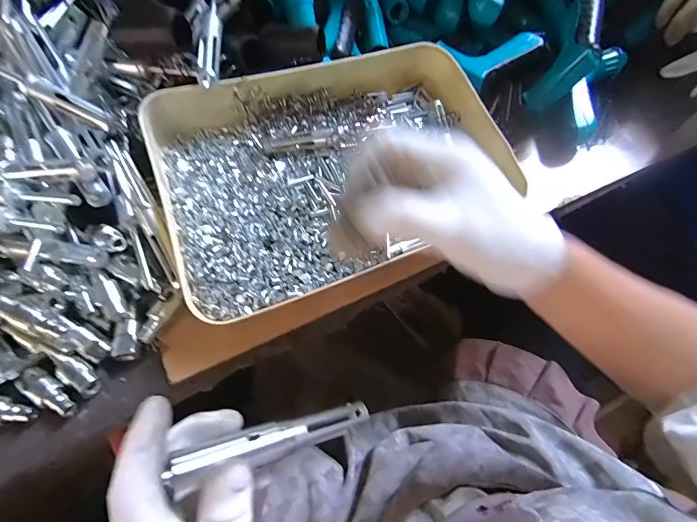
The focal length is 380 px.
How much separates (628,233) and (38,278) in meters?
0.938

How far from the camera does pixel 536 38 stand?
444 mm

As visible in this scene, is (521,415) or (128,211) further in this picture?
(521,415)

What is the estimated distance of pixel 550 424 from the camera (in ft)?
1.431

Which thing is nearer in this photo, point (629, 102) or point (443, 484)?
point (443, 484)

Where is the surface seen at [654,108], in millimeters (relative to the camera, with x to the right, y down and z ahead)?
(368, -184, 450)

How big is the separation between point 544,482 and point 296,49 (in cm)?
50.0

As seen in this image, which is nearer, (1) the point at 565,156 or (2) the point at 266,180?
(2) the point at 266,180

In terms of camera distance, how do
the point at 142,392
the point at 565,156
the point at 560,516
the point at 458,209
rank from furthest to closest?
the point at 565,156 > the point at 142,392 > the point at 560,516 > the point at 458,209

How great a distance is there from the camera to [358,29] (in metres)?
0.465

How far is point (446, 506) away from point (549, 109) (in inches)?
16.34

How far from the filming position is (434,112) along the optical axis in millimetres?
423

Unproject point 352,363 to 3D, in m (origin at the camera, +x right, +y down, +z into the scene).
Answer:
(0.008, 0.234, 0.859)

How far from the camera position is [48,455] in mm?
300

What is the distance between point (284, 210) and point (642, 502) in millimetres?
322

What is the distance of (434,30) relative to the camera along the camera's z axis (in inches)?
18.78

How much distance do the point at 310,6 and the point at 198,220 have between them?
264mm

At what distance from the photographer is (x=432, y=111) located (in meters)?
0.425

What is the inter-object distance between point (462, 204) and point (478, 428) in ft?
1.195

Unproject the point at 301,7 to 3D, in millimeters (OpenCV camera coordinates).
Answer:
(-50, -270, 397)

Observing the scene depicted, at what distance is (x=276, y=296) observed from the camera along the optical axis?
30.9cm

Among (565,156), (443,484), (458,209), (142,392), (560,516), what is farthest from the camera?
(565,156)

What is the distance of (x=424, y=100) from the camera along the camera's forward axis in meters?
0.439
